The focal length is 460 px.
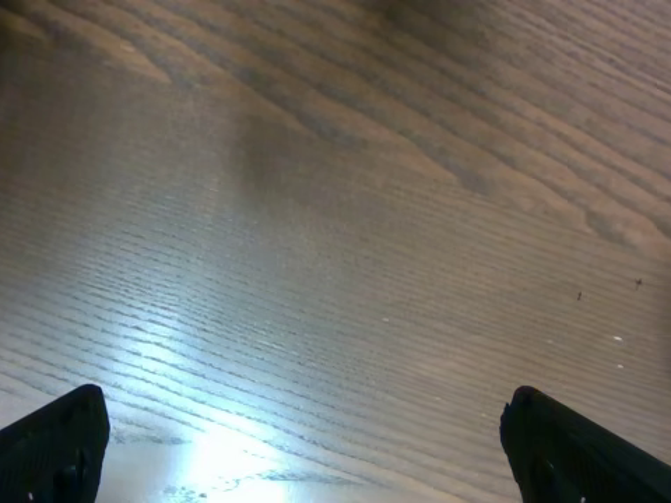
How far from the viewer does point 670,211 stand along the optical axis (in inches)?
11.07

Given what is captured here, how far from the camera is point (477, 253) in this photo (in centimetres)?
26.3

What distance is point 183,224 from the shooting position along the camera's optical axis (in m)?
0.23

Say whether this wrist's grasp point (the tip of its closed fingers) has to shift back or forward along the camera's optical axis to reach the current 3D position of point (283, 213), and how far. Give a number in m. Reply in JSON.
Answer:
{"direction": "forward", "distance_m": 0.146}

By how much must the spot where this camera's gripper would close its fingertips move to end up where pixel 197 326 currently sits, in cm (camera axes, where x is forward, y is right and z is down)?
(14.5, -6.7, 0.6)

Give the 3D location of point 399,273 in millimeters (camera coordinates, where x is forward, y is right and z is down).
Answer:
(256, 35, 12)

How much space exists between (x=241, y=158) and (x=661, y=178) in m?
0.24

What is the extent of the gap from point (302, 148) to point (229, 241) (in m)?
0.06

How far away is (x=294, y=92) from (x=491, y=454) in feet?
0.79

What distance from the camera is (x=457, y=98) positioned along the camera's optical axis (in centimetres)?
25.0

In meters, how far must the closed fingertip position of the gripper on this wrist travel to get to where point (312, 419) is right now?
0.17

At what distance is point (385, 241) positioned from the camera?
0.25 metres

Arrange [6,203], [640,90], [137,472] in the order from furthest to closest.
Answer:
[640,90] → [137,472] → [6,203]

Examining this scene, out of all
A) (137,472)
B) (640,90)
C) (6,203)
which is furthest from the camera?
(640,90)

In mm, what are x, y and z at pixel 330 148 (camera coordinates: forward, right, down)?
(242, -3, -54)

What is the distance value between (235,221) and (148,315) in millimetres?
68

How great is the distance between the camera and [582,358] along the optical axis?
28.3cm

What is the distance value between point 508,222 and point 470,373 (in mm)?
90

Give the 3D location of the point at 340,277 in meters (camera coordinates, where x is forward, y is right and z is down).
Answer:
(0.251, 0.002, 0.014)

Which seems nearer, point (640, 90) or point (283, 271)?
point (283, 271)

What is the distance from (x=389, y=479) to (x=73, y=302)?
0.675 ft

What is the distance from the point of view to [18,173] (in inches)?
8.48

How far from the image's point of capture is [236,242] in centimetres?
23.9

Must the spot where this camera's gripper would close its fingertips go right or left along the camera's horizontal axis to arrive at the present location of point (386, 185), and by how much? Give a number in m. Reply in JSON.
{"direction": "right", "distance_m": 0.035}

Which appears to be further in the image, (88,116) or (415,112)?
(415,112)

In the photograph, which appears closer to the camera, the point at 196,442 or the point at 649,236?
the point at 196,442

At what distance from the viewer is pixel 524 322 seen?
274 mm
